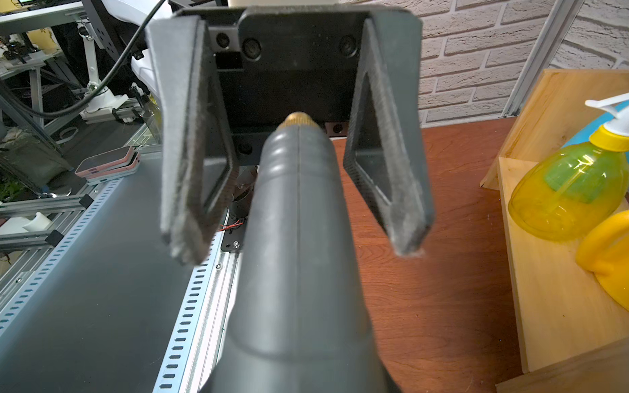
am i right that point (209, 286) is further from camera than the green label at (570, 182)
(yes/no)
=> yes
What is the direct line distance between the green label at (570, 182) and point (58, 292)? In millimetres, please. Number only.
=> 871
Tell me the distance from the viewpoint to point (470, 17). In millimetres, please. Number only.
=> 567
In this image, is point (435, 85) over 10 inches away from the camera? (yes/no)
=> yes
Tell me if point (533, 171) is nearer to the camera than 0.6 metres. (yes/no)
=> yes
